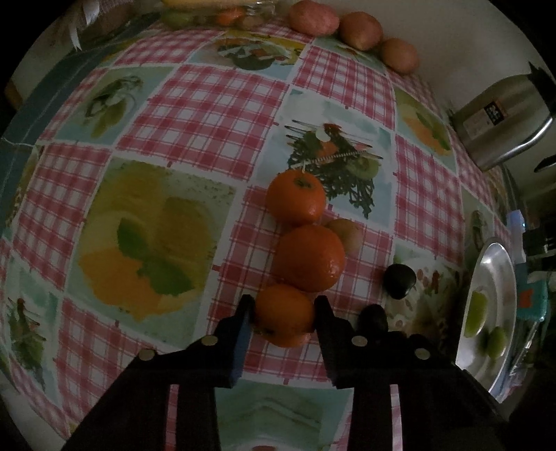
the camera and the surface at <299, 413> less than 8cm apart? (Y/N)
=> N
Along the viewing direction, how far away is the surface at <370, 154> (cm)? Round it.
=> 17cm from the camera.
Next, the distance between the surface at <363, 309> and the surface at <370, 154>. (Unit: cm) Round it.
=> Just about 14cm.
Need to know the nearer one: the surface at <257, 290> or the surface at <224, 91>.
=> It's the surface at <257, 290>.
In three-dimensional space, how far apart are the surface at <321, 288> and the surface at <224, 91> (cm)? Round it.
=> roughly 19cm
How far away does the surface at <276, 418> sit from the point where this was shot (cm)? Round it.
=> I'd estimate 12cm.
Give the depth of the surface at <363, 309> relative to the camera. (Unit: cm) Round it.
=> 14cm from the camera.
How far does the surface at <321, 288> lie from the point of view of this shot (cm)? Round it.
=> Looks like 12cm.
